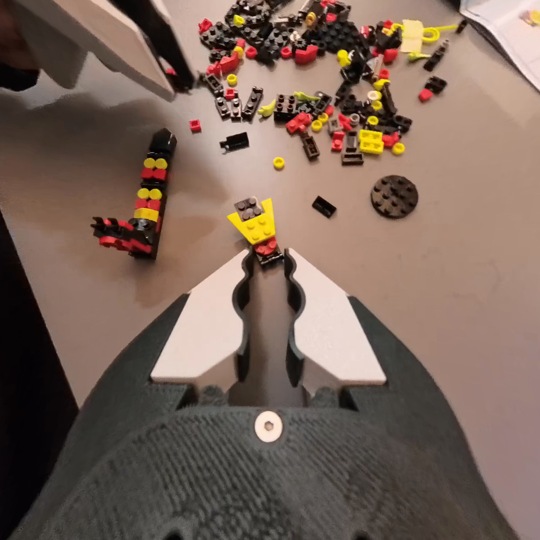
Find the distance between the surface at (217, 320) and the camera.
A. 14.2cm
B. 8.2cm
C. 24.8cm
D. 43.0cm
B.
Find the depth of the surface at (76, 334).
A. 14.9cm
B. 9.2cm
A.
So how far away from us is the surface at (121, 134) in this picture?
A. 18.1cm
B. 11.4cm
A.
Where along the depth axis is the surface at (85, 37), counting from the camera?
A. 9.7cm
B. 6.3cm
A.
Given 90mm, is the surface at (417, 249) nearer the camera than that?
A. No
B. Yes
A.
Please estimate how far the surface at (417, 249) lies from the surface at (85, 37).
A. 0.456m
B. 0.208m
B.
